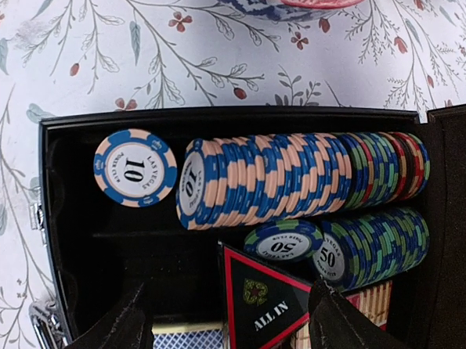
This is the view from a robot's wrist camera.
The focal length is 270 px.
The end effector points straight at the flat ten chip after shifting 43 mm to the left and 34 mm up.
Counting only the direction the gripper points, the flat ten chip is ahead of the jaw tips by 42 mm.
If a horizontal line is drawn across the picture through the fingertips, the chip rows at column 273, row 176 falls above it.
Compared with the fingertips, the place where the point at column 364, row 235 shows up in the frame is higher.
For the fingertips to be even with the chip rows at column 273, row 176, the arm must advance 26 mm.
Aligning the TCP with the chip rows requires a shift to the right.
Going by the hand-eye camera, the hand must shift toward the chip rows up.
